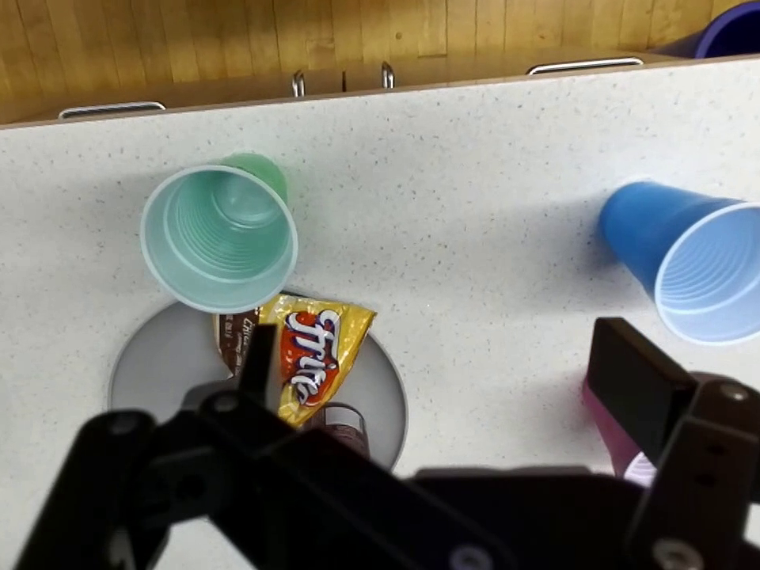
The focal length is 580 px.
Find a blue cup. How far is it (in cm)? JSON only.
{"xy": [717, 252], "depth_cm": 40.0}
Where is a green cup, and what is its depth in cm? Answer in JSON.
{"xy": [217, 232], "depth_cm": 42.7}
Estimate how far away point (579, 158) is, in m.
0.43
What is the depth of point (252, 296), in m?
0.36
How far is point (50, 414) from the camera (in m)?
0.54
